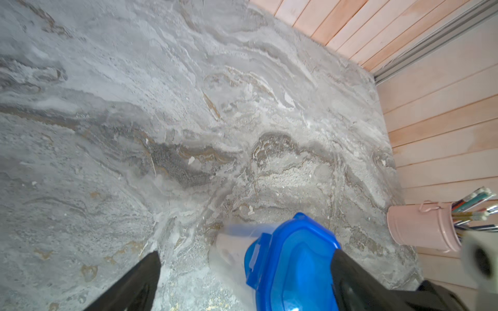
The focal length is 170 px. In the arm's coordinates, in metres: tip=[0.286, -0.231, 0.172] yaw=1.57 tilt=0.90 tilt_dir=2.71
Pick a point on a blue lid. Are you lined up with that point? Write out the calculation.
Blue lid: pixel (288, 259)
Where the gripper would land if lowered vertically: (189, 237)
Offset right in the image ≈ 0.042 m
Offset up in the image ≈ -0.007 m
Image right, in the arm's axes = (cos(yaw), sin(yaw)) = (cos(1.57), sin(1.57)) = (0.001, 1.000)
Image up, in the arm's axes = (-sin(yaw), cos(yaw)) = (-1.000, 0.001)
Move = offset right · image right + offset up · image up = 0.042 · (0.001, 1.000) + (-0.007) · (-1.000, 0.001) = (0.007, 0.042) m
Goal = tip + move = (0.286, -0.231) + (0.007, 0.042) = (0.293, -0.189) m
Length of the move = √(0.007² + 0.042²) = 0.043 m
Lined up (within 0.02 m)? 0.043 ≥ 0.02, so no
